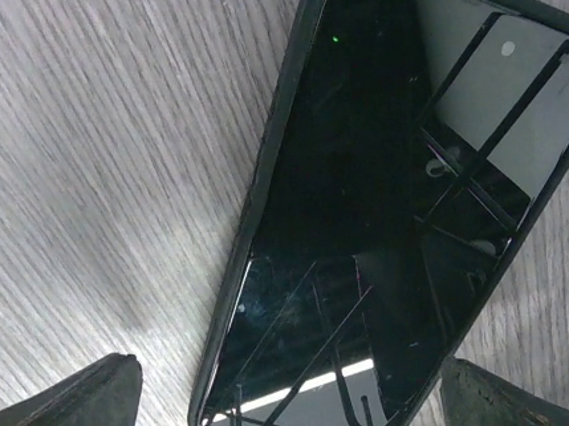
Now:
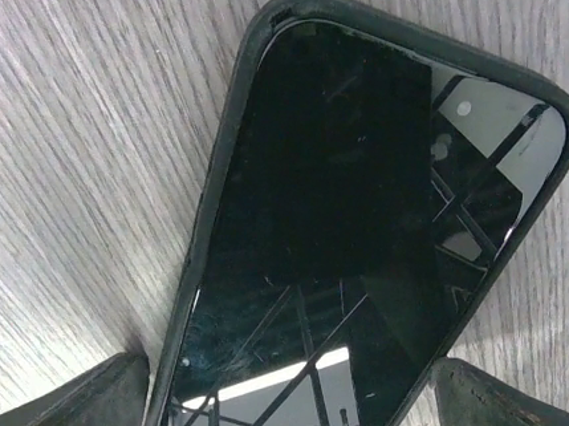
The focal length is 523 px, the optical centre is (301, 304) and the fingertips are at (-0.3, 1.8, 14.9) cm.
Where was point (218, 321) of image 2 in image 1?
[273, 266]
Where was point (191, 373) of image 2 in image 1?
[246, 320]
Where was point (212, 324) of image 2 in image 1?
[268, 268]
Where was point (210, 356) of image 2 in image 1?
[264, 302]
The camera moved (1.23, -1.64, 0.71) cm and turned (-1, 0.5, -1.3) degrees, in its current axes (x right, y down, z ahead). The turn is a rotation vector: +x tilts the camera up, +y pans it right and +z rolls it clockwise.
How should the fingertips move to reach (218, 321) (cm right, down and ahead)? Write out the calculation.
In image 1: (273, 266)
Lens distortion: small
With the camera's turn undone = (273, 266) rotated by (1, -0.5, 1.3) degrees = (269, 256)
Disparity in y = 256 - 321 = -65 px
Pixels from centre = 256 - 304 = -48 px
Depth = (focal length * move down - pixels from centre * move ahead) / disparity = (523 * (-1.64) - (-48) * 0.71) / (-65) = (-857.72 - (-34.08)) / (-65) = -823.64 / (-65) = 12.7 cm
Right of the camera = (x - centre x) * depth / focal length = (218 - 301) * 12.7 / 523 = -2.0 cm
Down from the camera = (y - centre y) * depth / focal length = (321 - 304) * 12.7 / 523 = 0.4 cm
Offset = (right, down, depth) - fingertips = (-2.0, 0.4, 12.7) - (-0.3, 1.8, 14.9) = (-1.7, -1.4, -2.2) cm
Between the fingers? no
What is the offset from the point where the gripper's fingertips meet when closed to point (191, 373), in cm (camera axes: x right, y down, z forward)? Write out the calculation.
In image 1: (246, 320)
Lens distortion: small
With the camera's turn undone = (246, 320) rotated by (1, -0.5, 1.3) degrees = (241, 310)
Disparity in y = 310 - 373 = -63 px
Pixels from centre = 310 - 304 = 6 px
Depth = (focal length * move down - pixels from centre * move ahead) / disparity = (523 * (-1.64) - 6 * 0.71) / (-63) = (-857.72 - 4.26) / (-63) = -861.98 / (-63) = 13.7 cm
Right of the camera = (x - centre x) * depth / focal length = (191 - 301) * 13.7 / 523 = -2.9 cm
Down from the camera = (y - centre y) * depth / focal length = (373 - 304) * 13.7 / 523 = 1.8 cm
Offset = (right, down, depth) - fingertips = (-2.9, 1.8, 13.7) - (-0.3, 1.8, 14.9) = (-2.6, 0.0, -1.2) cm
Between the fingers? maybe
